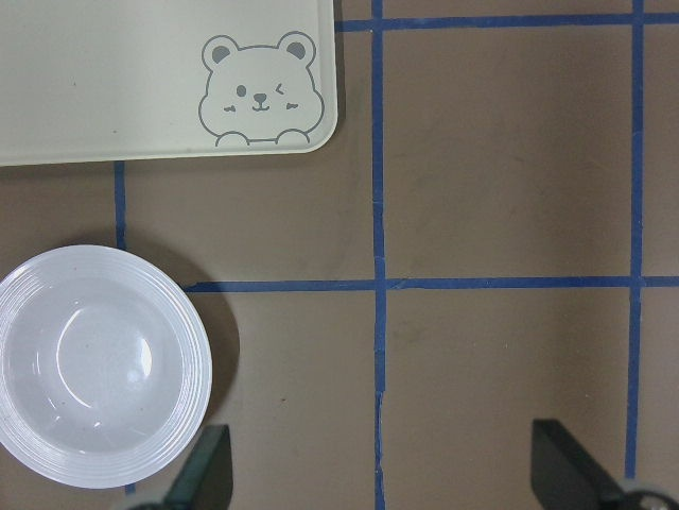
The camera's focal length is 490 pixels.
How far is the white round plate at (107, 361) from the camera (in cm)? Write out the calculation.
Physical size: about 22.6 cm
Edges: (105, 248), (105, 487)
Apparent size = 487 - 248 = 239 px
Distance = focal length * physical size / apparent size = 490 * 22.6 / 239 = 46.3 cm
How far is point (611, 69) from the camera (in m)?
0.45
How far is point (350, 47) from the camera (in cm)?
45.0
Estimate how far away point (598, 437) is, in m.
0.47
